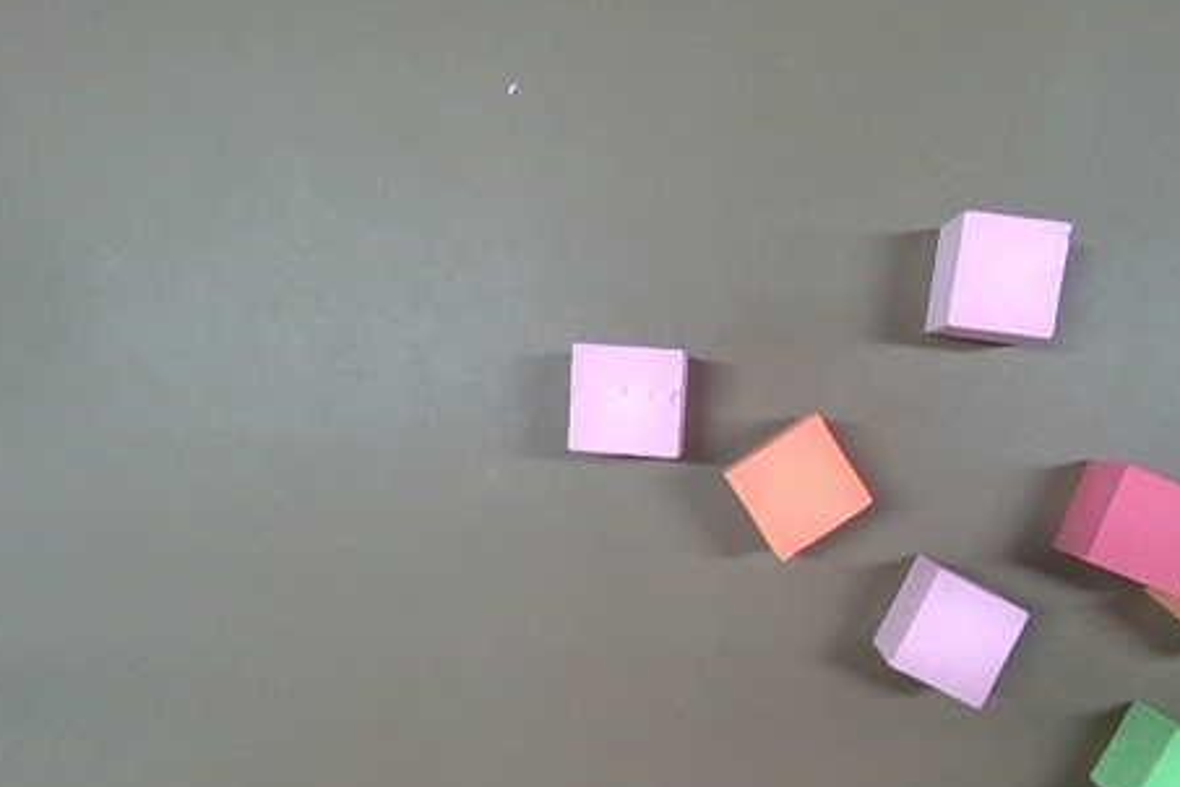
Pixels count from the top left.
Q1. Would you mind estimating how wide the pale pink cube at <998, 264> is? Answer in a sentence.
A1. I'd put it at 6.8 cm.

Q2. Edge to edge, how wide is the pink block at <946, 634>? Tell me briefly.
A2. Approximately 7.2 cm.

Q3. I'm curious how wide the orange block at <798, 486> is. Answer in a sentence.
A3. It measures about 6.2 cm.

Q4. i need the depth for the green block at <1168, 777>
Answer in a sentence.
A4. I'd estimate 58.6 cm.

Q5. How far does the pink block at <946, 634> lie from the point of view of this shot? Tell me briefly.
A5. 57.4 cm or so.

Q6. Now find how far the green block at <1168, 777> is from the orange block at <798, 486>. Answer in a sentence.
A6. I get 27.7 cm.

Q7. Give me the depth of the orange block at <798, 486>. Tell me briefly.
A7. Depth: 56.7 cm.

